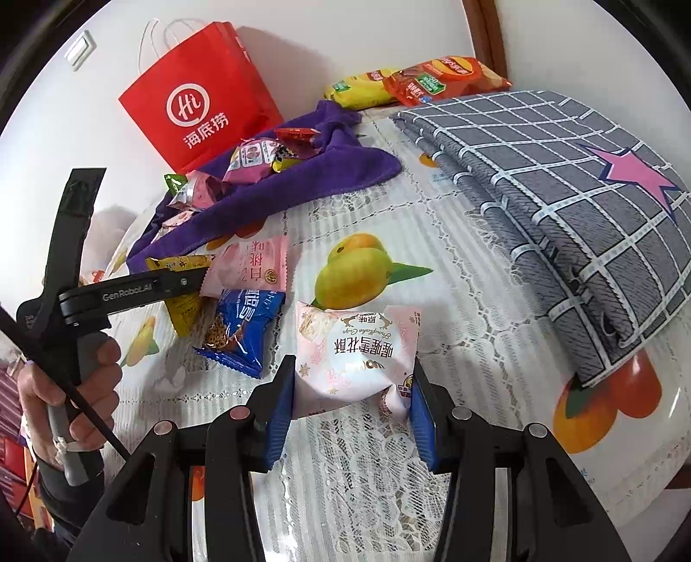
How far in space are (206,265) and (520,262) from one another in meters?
0.23

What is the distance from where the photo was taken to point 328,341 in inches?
4.02

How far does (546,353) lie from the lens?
0.11m

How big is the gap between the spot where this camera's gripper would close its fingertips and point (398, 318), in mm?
40

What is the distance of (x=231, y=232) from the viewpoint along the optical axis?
263 mm

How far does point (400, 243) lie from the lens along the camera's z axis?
179 millimetres

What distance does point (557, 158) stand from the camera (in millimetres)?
143

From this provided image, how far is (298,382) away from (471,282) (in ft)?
0.36

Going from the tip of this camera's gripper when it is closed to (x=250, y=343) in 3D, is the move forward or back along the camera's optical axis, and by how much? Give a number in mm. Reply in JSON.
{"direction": "forward", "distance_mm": 23}

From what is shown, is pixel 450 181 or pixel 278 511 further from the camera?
pixel 450 181

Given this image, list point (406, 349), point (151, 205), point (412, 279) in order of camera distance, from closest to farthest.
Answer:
point (406, 349) → point (412, 279) → point (151, 205)

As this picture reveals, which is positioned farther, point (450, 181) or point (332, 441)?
point (450, 181)

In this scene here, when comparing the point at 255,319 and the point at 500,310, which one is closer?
the point at 500,310

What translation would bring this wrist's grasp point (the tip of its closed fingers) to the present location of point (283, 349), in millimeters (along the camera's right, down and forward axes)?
(-43, -3, 29)

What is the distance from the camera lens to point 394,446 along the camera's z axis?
4.36 inches

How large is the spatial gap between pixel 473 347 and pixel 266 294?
0.440 feet

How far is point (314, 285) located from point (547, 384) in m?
0.16

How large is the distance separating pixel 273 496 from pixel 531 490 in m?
0.13

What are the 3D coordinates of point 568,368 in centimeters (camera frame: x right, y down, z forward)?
(11.1, 3.7, 9.9)

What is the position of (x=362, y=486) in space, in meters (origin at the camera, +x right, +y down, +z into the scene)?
(0.006, 0.091, 0.104)

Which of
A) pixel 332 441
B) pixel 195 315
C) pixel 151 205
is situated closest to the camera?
pixel 332 441

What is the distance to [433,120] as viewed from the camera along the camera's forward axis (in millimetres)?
210

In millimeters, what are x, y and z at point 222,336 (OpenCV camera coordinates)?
(-83, 27, 157)

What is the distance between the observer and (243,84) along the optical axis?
1.007ft

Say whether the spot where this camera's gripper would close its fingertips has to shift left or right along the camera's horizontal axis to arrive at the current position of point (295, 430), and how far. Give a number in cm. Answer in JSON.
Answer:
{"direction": "left", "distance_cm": 3.1}

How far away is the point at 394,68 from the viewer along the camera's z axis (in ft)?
1.19

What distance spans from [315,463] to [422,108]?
344 millimetres
